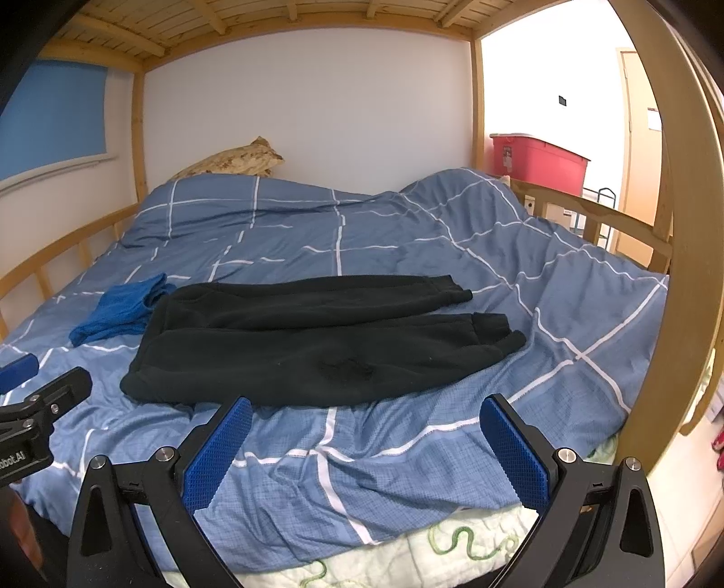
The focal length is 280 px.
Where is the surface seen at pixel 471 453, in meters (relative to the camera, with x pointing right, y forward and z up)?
(0.088, 0.201, -0.119)

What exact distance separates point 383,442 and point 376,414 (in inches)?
1.40

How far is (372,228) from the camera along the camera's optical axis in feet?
2.608

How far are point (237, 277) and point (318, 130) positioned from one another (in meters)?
0.988

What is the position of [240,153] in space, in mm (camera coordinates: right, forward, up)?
(-509, 919, 643)

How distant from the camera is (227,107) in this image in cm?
99.4

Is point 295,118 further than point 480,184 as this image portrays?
Yes

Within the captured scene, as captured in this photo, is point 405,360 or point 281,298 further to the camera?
point 281,298

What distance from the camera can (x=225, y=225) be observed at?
34.50 inches

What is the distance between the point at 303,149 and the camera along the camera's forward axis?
118.0 cm

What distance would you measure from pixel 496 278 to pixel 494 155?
1.142 meters

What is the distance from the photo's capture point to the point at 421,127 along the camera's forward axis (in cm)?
118.8

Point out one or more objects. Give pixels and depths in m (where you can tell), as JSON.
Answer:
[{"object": "red bin", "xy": [538, 163], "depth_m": 0.981}, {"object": "thick post", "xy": [678, 226]}]

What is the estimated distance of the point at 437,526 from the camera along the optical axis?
0.565ft

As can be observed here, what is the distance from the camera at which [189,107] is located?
3.073 ft

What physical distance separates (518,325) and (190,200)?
3.511 feet

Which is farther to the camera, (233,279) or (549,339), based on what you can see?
(233,279)

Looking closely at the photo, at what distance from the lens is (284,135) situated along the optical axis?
1.129 meters
